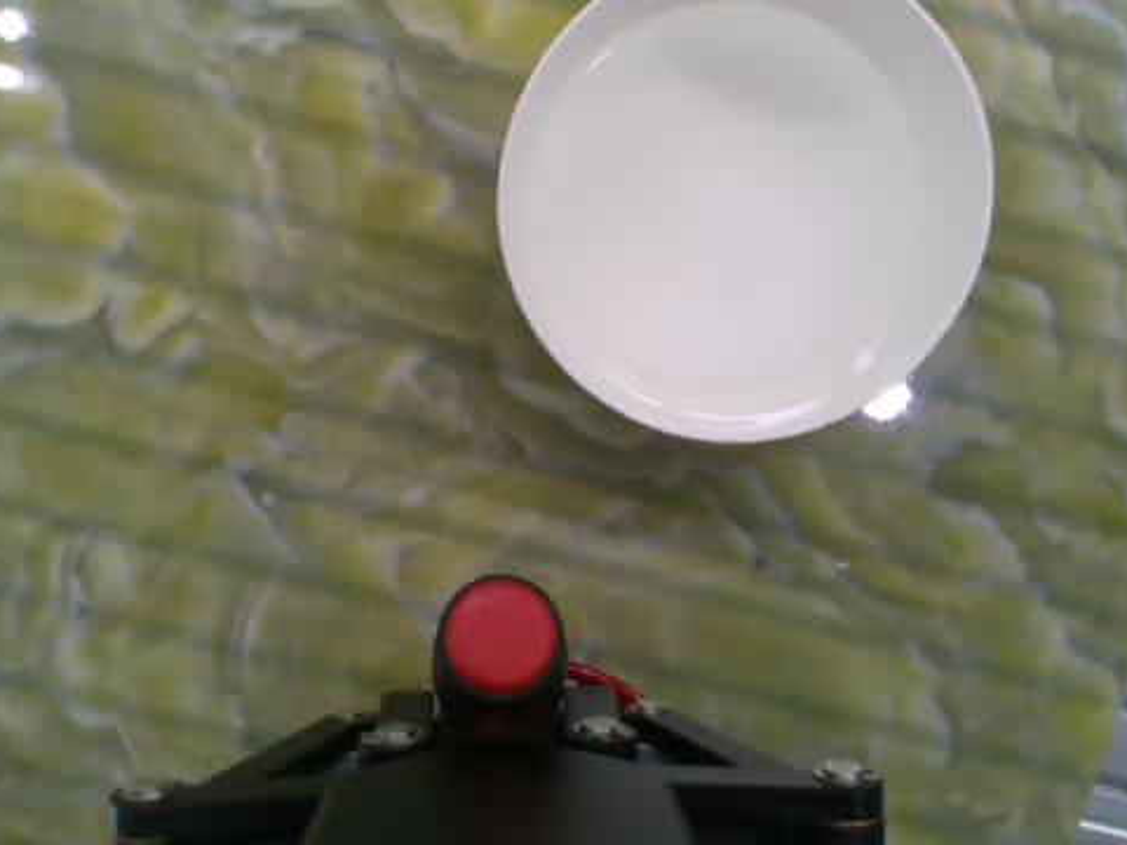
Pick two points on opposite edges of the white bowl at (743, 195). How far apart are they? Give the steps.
True span ~ 18.3 cm
Edge pixels: (498, 220), (989, 220)
Span in pixels = 989 - 498 = 491 px
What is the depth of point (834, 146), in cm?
45.0
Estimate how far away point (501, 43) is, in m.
0.470
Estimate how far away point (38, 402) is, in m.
0.475
